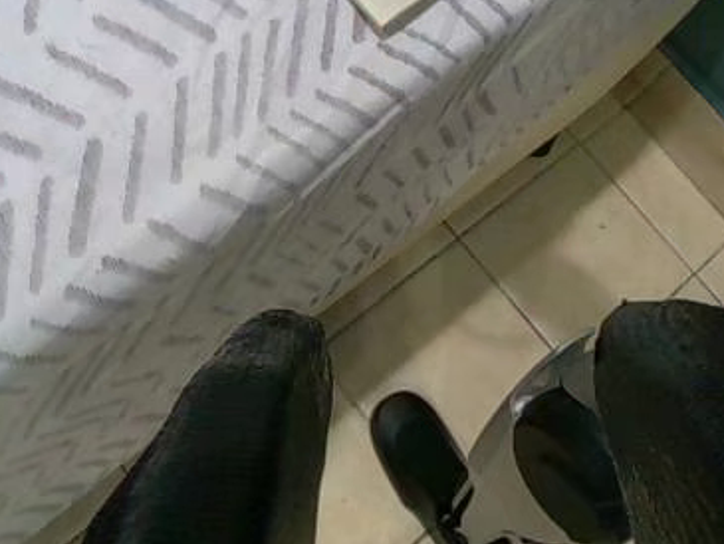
Operator: Looking at this photo, is pixel (104, 219) farther from the camera than the floor tiles at (564, 245)? Yes or no?
Robot: No.
Operator: From where this photo was taken, how far away is pixel (653, 139)? [cm]
Robot: 85.3 cm.
Operator: How far does pixel (120, 417) lie from the point of view of this shot? [cm]
Robot: 38.3 cm.
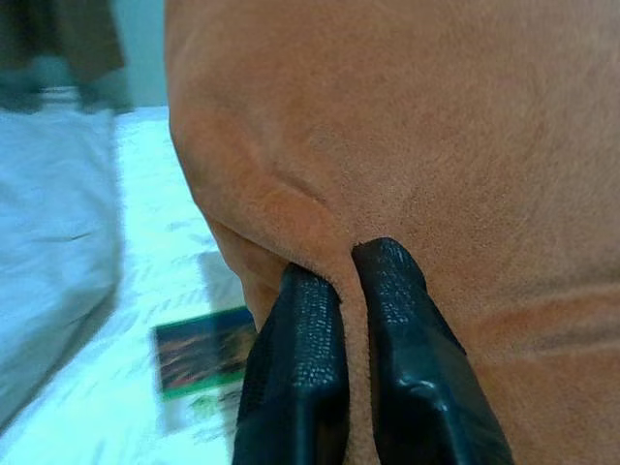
Operator: Looking at this photo, is pixel (79, 448) farther from the camera than the small printed card at (199, 358)? Yes or no?
Robot: No.
Operator: From where this photo was taken, how far away is the fabric at (348, 282)? [cm]
Robot: 7.1 cm.
Operator: How far does pixel (224, 98) lie from the point of view of this shot? [cm]
Robot: 11.9 cm.
